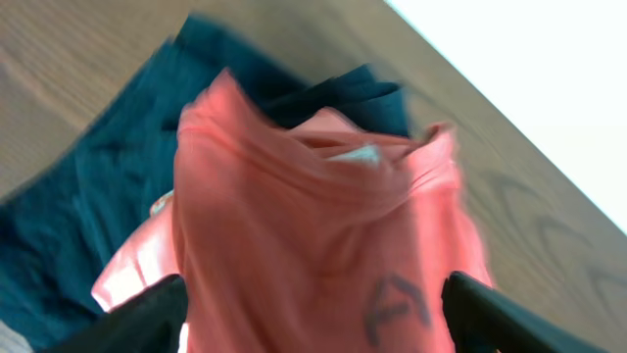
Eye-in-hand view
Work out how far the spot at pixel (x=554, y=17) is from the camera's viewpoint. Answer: Somewhere near 311 mm.
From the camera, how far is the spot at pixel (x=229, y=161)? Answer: Close to 280 mm.
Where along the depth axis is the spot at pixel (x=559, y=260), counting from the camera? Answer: Around 420 mm.
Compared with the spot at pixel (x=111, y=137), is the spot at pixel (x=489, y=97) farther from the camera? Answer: yes
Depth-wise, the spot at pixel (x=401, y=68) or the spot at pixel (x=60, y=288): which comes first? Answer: The spot at pixel (x=60, y=288) is closer to the camera.
